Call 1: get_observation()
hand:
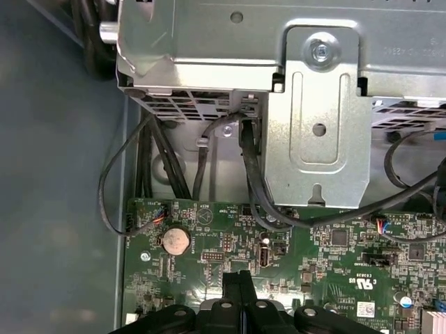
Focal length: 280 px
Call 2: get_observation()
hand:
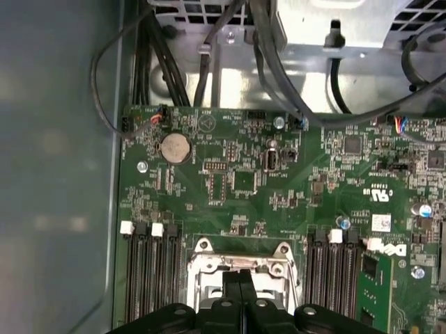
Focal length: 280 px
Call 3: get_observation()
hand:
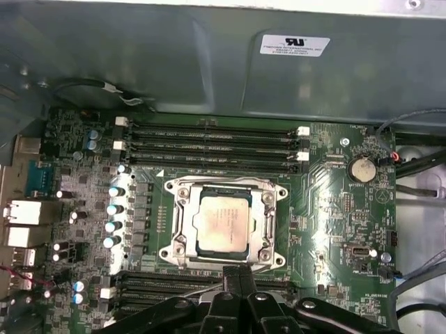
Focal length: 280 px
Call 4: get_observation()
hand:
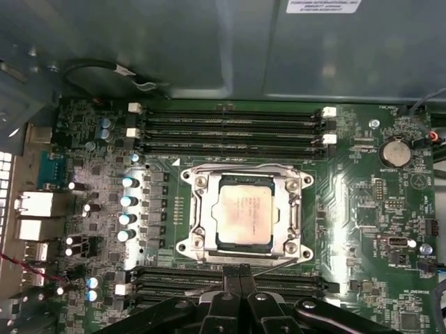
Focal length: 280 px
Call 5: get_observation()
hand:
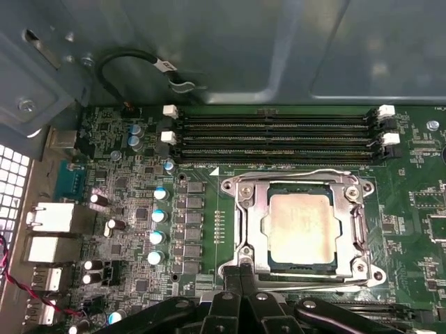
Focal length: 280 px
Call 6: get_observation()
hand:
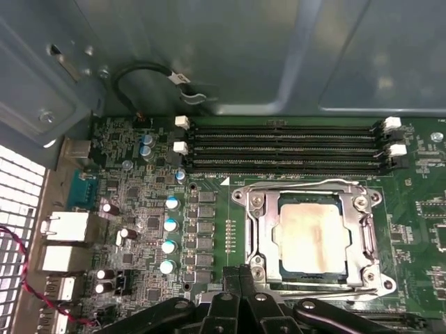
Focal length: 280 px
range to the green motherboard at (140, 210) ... 0.193 metres
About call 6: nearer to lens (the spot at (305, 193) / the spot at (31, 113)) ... the spot at (31, 113)
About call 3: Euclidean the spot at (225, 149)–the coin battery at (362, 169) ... 0.115 metres
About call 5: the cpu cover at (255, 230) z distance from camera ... 0.175 metres
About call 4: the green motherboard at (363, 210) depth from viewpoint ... 0.209 metres
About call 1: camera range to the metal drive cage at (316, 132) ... 0.128 metres
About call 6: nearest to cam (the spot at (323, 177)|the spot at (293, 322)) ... the spot at (293, 322)
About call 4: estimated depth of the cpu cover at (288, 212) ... 0.205 metres
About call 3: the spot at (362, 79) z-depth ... 0.158 metres
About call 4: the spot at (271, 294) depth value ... 0.116 metres
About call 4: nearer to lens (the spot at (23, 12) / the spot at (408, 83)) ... the spot at (23, 12)
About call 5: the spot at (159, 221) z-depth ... 0.177 metres
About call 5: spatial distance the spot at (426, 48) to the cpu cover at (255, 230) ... 0.141 metres
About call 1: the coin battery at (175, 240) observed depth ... 0.205 metres
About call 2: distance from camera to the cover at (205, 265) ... 0.187 metres
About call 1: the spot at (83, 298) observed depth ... 0.158 metres
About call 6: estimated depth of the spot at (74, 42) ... 0.141 metres
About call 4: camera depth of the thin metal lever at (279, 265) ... 0.205 metres
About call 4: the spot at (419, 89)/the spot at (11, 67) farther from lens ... the spot at (419, 89)
